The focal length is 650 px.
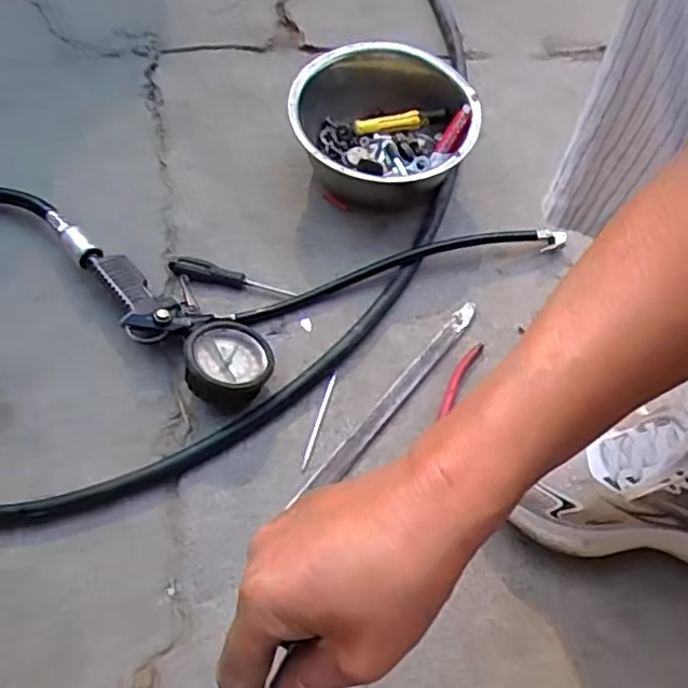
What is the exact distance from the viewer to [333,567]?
0.806 ft

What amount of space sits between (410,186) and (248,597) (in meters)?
0.448

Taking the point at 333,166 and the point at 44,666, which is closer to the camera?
the point at 44,666

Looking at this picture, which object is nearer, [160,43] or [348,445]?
[348,445]

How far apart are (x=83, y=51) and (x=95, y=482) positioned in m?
0.496

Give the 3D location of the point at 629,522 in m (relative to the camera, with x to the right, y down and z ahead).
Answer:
(0.208, 0.130, 0.477)

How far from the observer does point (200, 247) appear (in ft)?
2.056

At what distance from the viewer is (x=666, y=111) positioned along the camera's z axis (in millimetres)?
380

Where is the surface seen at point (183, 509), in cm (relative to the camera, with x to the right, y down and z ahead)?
(-12.8, 13.2, 52.0)

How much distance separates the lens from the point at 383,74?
693 mm

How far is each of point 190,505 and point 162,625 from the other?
89 millimetres

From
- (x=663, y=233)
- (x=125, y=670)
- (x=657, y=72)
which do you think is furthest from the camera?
(x=125, y=670)

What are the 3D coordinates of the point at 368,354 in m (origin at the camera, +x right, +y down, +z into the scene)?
(0.022, 0.009, 0.594)

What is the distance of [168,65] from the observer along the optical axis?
2.446ft

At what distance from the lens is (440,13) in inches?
32.34

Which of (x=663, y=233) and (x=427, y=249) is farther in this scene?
(x=427, y=249)

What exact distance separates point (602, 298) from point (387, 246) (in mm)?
423

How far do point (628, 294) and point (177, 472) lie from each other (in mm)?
385

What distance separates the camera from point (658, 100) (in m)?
0.386

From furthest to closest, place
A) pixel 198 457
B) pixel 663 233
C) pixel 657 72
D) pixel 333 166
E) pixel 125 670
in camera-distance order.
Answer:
1. pixel 333 166
2. pixel 198 457
3. pixel 125 670
4. pixel 657 72
5. pixel 663 233

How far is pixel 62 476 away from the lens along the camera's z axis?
52.7cm

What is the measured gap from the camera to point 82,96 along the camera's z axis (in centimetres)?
72.0

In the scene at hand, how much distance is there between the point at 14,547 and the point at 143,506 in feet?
0.330
